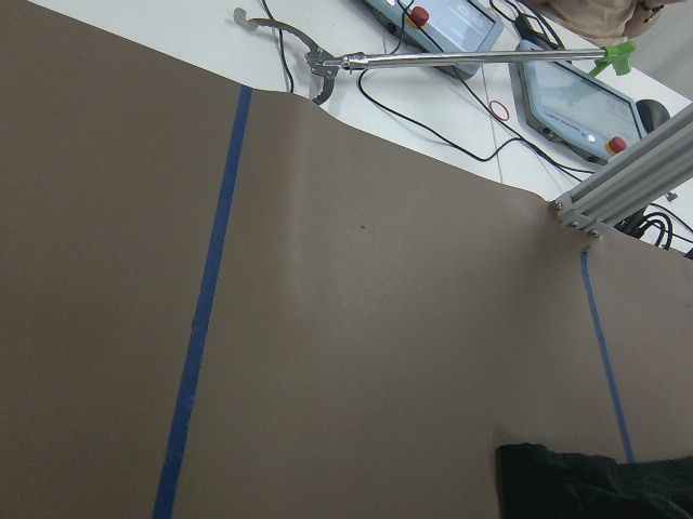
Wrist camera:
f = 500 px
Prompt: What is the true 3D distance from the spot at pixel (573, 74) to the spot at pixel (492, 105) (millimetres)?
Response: Close to 267 millimetres.

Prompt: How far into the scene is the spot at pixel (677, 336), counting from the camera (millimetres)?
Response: Somewhere near 583 millimetres.

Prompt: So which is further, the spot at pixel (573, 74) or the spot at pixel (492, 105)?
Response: The spot at pixel (573, 74) is the farther one.

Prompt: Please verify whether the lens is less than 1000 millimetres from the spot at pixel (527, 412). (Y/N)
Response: Y

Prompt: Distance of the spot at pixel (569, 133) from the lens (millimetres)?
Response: The spot at pixel (569, 133) sits about 859 millimetres away.

